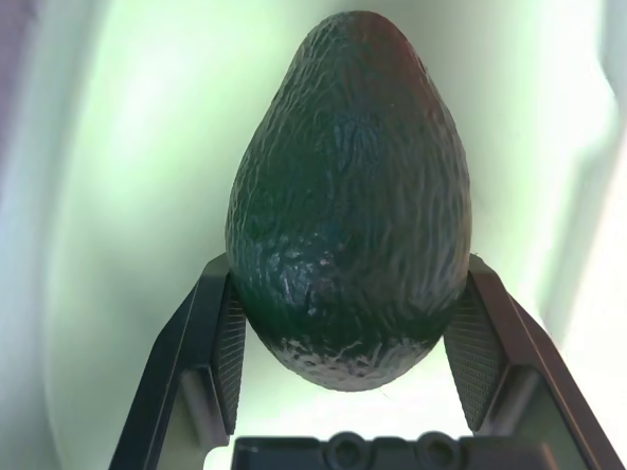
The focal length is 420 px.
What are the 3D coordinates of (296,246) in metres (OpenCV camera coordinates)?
(-0.004, 0.002, 0.084)

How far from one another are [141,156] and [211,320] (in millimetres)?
67

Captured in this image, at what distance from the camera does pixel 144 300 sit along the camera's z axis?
0.467 ft

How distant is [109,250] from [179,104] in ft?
0.178

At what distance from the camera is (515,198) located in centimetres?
14.8

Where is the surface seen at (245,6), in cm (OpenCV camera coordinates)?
(-2.2, -7.3, 13.2)

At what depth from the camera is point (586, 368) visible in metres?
0.154

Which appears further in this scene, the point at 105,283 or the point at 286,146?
the point at 105,283

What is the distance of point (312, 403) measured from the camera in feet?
0.504

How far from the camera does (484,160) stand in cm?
14.7

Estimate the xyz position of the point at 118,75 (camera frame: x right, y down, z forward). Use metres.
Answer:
(-0.062, -0.051, 0.130)

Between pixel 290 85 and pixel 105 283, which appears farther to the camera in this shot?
pixel 105 283

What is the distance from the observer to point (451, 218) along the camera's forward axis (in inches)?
3.55

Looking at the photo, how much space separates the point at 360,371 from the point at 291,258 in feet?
0.102

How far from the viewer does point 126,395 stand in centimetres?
14.5

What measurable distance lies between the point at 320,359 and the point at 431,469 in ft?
0.117

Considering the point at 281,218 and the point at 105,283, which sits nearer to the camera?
the point at 281,218

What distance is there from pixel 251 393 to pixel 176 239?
0.062m

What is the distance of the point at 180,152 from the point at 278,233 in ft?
0.218

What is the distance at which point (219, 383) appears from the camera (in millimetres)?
91

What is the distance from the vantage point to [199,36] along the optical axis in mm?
132
